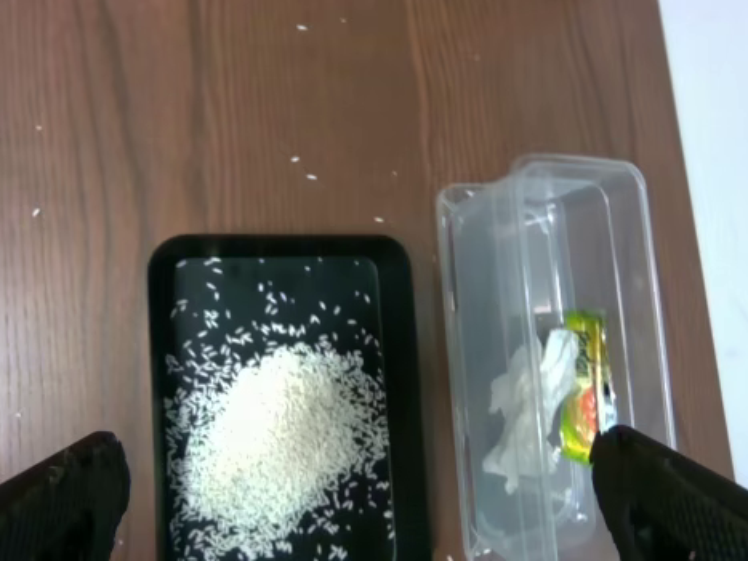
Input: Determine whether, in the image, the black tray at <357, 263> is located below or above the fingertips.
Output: above
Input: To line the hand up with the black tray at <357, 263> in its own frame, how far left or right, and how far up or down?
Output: 0.1 centimetres to the right and 10.6 centimetres down
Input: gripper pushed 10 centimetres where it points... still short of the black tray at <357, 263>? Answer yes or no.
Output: yes
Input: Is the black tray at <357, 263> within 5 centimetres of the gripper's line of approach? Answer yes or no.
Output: no
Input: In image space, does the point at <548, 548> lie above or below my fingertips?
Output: below
